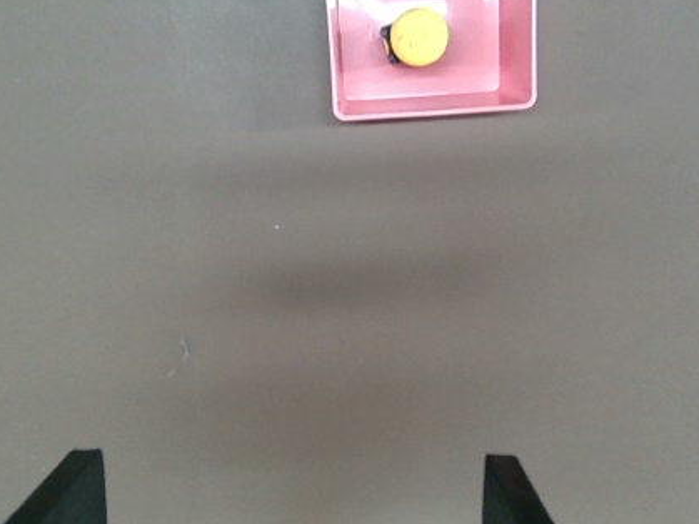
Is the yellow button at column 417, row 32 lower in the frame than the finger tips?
No.
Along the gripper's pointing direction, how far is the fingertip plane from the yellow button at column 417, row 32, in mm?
Approximately 286 mm.
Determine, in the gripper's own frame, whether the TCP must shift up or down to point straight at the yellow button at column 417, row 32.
Up.
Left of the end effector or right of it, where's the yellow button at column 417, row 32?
Right.
